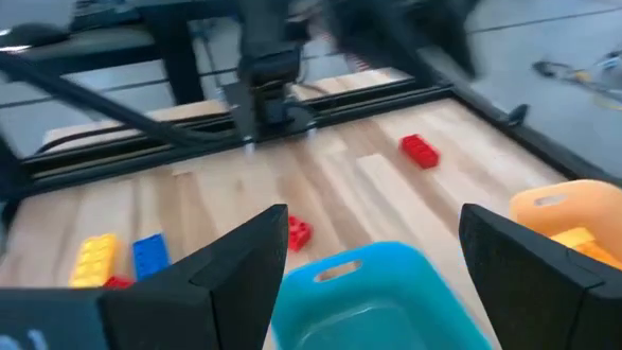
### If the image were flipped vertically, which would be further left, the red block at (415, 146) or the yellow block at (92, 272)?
The yellow block.

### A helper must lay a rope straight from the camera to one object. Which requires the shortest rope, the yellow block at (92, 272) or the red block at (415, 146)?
The yellow block.

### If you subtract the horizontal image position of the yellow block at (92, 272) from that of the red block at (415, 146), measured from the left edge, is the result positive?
Yes.

